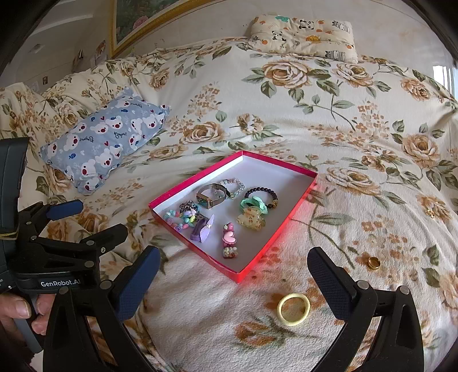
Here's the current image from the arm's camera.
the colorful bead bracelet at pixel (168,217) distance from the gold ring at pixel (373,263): 13.6 inches
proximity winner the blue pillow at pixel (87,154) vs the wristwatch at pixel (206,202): The wristwatch
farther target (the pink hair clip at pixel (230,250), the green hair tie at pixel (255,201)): The green hair tie
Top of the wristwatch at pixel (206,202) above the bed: 1.0 inches
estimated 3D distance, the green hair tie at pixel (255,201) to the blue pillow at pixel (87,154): 23.0 inches
